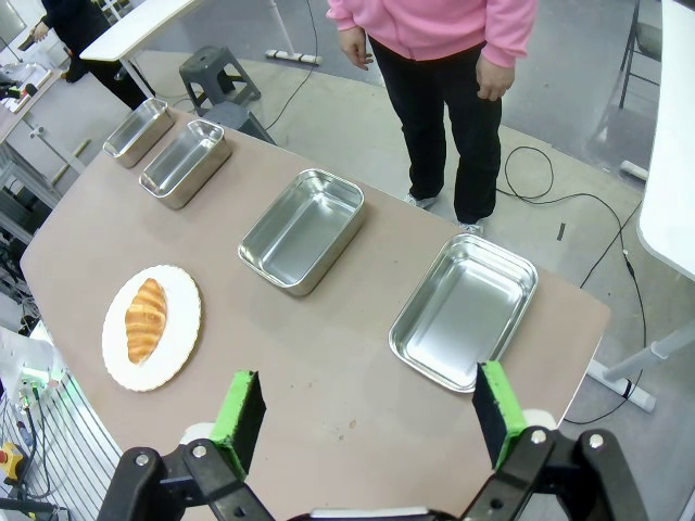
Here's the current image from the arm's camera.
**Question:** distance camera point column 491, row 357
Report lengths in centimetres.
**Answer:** 46.0 centimetres

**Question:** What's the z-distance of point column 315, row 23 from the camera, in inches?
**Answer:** 100.4 inches

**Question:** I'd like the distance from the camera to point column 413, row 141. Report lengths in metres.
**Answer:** 1.290 metres

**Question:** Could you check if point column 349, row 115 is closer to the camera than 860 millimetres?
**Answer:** Nope

